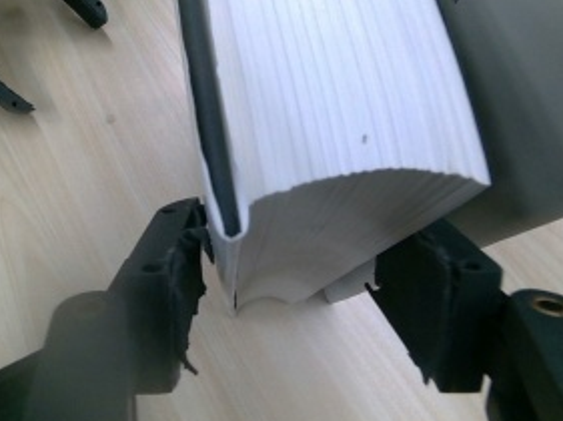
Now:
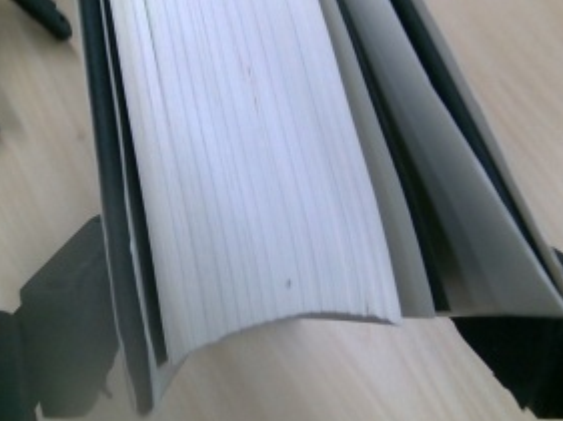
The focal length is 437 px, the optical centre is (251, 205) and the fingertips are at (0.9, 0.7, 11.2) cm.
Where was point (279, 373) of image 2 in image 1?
[312, 364]
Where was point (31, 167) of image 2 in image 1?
[60, 148]
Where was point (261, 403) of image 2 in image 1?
[294, 395]
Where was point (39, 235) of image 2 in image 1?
[67, 217]
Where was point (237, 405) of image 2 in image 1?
[269, 396]
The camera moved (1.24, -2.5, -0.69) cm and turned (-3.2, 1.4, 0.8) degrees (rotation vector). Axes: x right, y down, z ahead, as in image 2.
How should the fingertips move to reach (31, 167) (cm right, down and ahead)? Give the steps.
In image 1: (60, 148)
Lens distortion: small
Without the rotation = (60, 148) rotated by (3.2, -1.4, -0.8) degrees = (44, 125)
Parallax in y = 125 − 167 = -42 px
Pixels from centre = 125 − 205 = -80 px
Depth = (focal length × move down − pixels from centre × move ahead) ÷ parallax = (437 × (-2.5) − (-80) × (-0.69)) ÷ (-42) = (-1092.5 − 55.2) ÷ (-42) = -1147.7 ÷ (-42) = 27.3 cm
Right of the camera = (x − centre x) × depth ÷ focal length = (31 − 251) × 27.3 ÷ 437 = -13.7 cm
Down from the camera = (y − centre y) × depth ÷ focal length = (167 − 205) × 27.3 ÷ 437 = -2.4 cm
Offset = (right, down, depth) − fingertips = (-13.7, -2.4, 27.3) − (0.9, 0.7, 11.2) = (-14.6, -3.1, 16.1) cm
Between the fingers? no
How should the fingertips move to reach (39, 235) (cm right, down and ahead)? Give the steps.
In image 1: (67, 217)
Lens distortion: small
Without the rotation = (67, 217) rotated by (3.2, -1.4, -0.8) degrees = (54, 195)
Parallax in y = 195 − 235 = -40 px
Pixels from centre = 195 − 205 = -10 px
Depth = (focal length × move down − pixels from centre × move ahead) ÷ parallax = (437 × (-2.5) − (-10) × (-0.69)) ÷ (-40) = (-1092.5 − 6.9) ÷ (-40) = -1099.4 ÷ (-40) = 27.5 cm
Right of the camera ≈ -13.5 cm
Down from the camera ≈ 1.9 cm
Offset = (right, down, depth) − fingertips = (-13.5, 1.9, 27.5) − (0.9, 0.7, 11.2) = (-14.4, 1.2, 16.3) cm
Between the fingers? no
